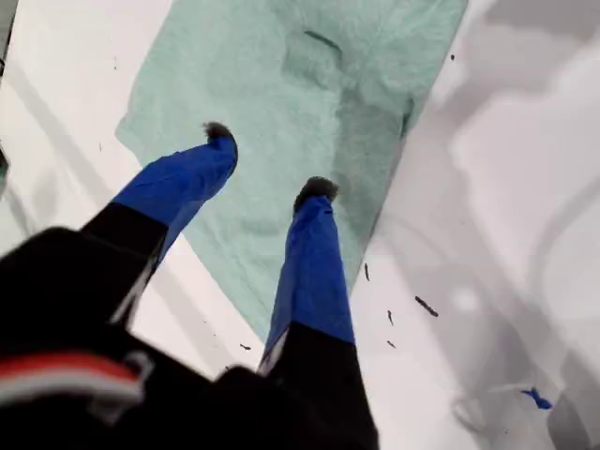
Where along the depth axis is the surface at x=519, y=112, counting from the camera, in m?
about 0.22m
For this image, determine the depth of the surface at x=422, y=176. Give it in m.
about 0.25m
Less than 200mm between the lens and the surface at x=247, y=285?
no
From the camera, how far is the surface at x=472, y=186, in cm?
about 24cm
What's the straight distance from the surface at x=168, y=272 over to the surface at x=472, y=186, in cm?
about 27cm
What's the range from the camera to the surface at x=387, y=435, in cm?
about 29cm
